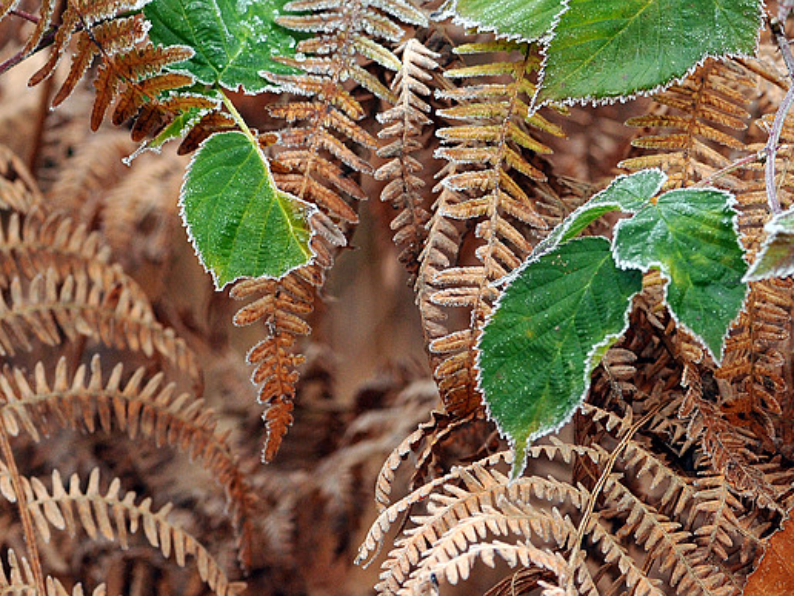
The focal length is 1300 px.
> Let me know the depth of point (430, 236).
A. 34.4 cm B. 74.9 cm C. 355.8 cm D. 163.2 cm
A. 34.4 cm
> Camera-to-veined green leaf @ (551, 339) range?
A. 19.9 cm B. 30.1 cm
B. 30.1 cm
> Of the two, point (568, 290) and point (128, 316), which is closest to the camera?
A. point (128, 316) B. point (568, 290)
B. point (568, 290)
